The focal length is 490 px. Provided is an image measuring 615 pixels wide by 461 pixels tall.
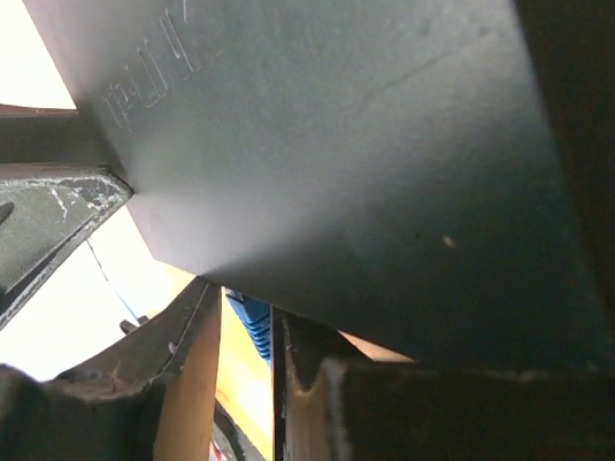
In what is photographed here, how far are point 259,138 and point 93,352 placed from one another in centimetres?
75.2

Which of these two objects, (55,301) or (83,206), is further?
(55,301)

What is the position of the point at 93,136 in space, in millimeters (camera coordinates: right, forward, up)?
(-72, 158, 31)

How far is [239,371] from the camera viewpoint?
0.890 ft

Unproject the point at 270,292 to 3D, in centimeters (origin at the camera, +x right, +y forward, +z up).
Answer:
(-0.8, 10.5, -1.3)

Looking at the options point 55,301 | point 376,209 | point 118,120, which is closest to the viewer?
point 376,209

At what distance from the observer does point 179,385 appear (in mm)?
70

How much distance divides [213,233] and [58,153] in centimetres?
9.7

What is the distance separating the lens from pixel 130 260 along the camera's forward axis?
0.42 meters

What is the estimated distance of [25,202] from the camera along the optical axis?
14.4 cm

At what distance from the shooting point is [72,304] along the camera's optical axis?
685mm

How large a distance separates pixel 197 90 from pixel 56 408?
6.0 cm

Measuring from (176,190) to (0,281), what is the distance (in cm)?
8.9

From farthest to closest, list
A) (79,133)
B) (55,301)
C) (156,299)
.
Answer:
(55,301) → (156,299) → (79,133)

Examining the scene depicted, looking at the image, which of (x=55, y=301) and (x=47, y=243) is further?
(x=55, y=301)

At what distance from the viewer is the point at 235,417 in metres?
0.36

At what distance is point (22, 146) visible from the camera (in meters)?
0.17

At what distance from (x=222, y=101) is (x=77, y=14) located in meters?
0.06

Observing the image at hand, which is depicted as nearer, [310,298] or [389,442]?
[389,442]

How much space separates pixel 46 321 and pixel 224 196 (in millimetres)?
684

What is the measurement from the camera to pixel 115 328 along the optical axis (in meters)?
0.74

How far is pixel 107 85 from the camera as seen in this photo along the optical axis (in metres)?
0.12

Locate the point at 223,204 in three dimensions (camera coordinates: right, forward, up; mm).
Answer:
(-17, 99, 5)
